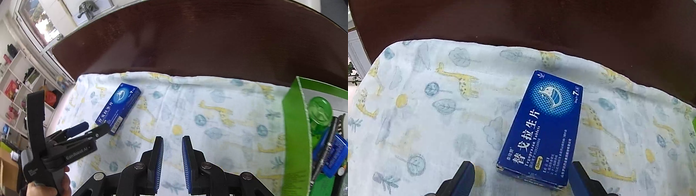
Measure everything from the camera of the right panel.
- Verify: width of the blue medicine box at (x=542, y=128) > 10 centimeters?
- No
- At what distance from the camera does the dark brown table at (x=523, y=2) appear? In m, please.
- Looks like 0.125 meters.
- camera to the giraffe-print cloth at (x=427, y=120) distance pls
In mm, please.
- It's roughly 146 millimeters from the lens.
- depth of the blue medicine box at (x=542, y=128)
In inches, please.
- Its depth is about 5.4 inches.
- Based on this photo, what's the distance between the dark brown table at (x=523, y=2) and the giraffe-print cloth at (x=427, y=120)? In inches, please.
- Approximately 5.7 inches.
